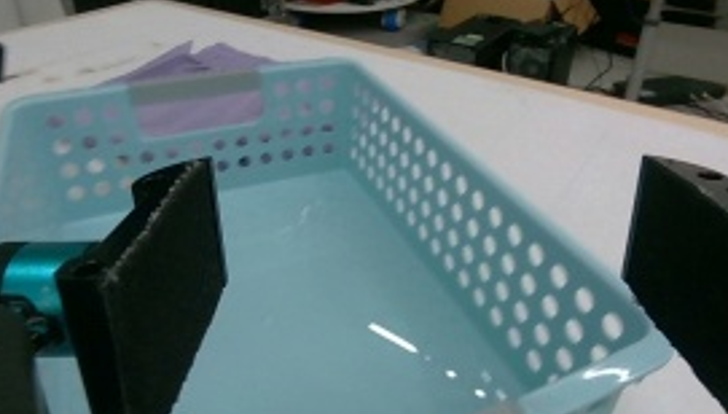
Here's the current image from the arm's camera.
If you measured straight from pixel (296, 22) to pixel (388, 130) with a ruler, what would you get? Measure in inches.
112.1 inches
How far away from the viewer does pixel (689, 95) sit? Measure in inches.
88.9 inches
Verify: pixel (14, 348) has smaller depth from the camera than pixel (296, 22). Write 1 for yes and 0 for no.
1
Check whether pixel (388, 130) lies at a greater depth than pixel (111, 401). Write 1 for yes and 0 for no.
1
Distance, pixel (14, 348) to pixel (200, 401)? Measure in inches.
8.3 inches
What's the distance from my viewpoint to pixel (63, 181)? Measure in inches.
13.9 inches
